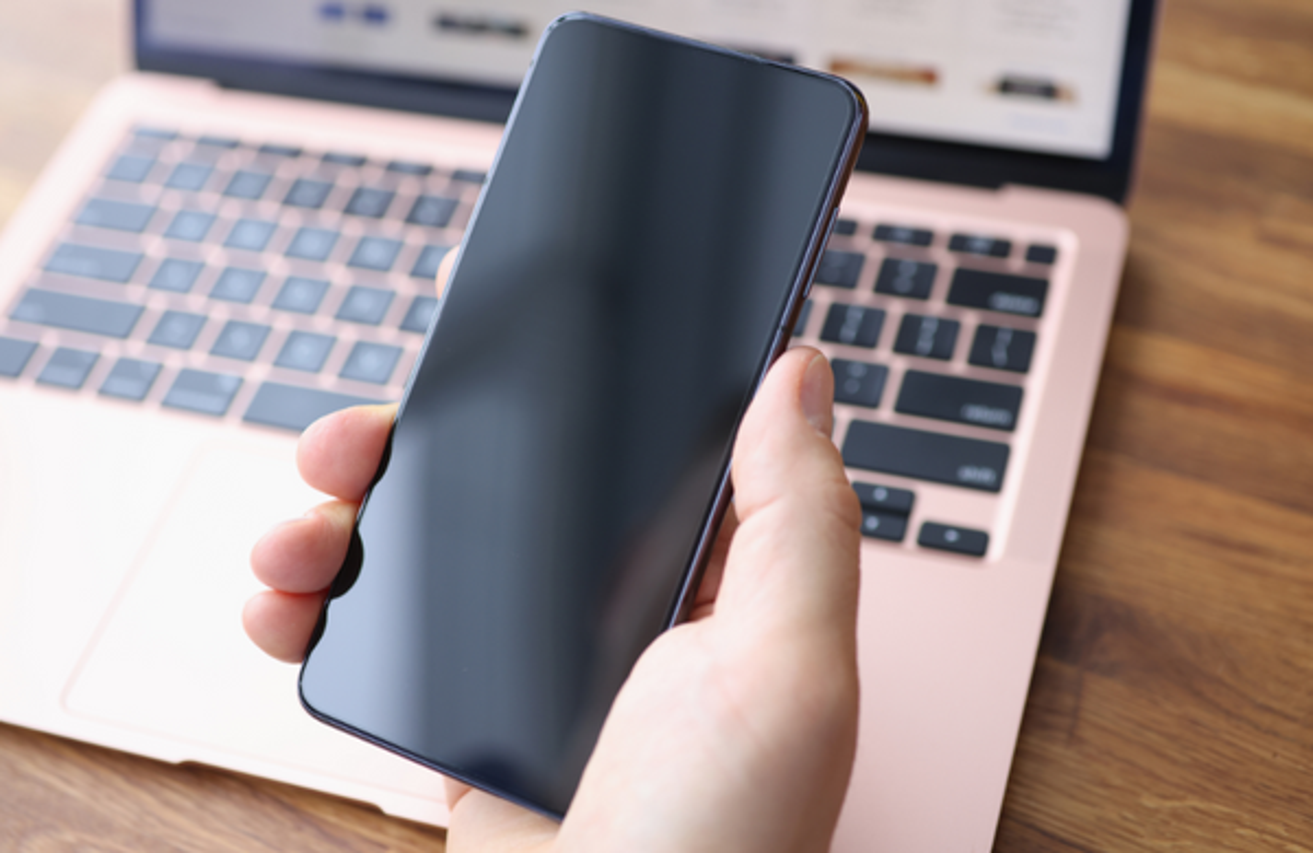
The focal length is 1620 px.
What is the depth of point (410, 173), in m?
0.465
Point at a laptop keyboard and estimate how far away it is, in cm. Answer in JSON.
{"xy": [926, 364], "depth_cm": 40.6}
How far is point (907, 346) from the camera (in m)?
0.408
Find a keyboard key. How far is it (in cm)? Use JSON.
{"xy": [926, 456], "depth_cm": 38.8}
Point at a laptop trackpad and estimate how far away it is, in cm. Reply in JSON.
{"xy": [211, 652], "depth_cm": 37.6}
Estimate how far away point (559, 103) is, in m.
0.360
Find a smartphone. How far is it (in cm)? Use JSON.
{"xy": [583, 401], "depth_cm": 34.4}
